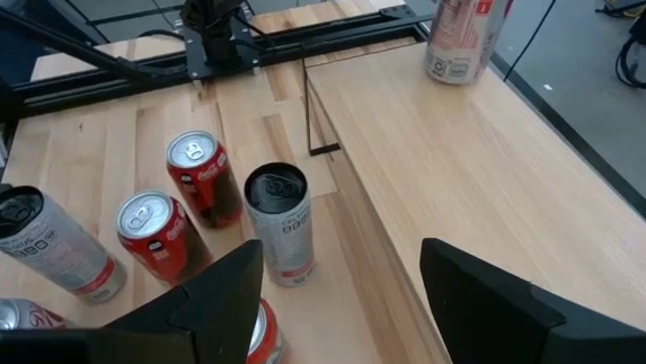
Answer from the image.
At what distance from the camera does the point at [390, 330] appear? 39 cm
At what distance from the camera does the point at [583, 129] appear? 171 cm
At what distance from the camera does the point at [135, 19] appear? 247 cm
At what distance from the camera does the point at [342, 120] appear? 38 cm
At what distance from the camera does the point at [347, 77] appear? 42 cm
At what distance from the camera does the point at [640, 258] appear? 28 cm
